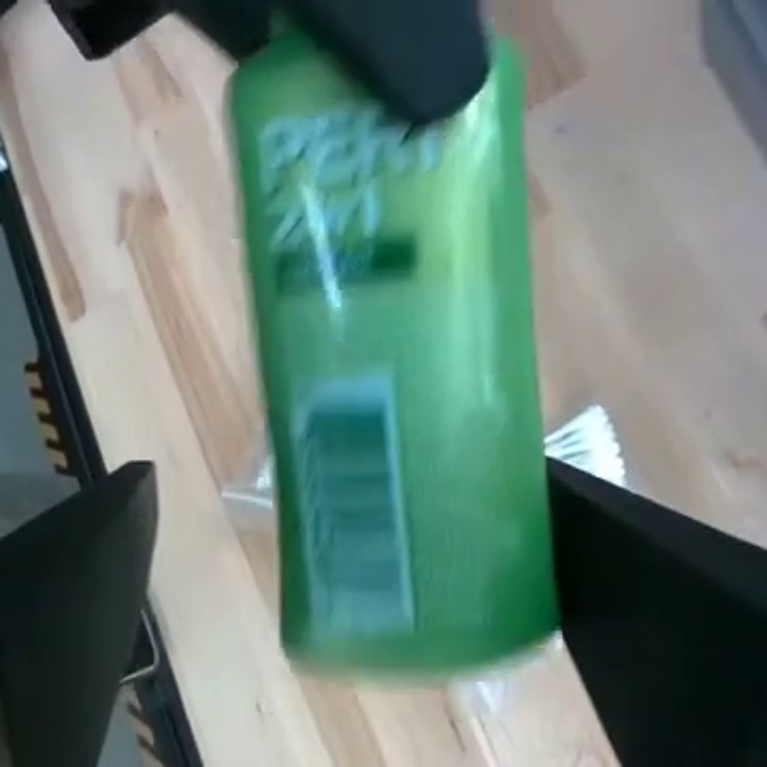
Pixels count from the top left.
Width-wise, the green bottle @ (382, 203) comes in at 3 cm.
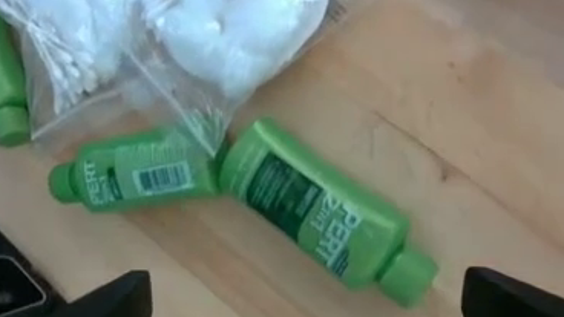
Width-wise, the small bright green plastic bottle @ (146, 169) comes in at 3 cm.
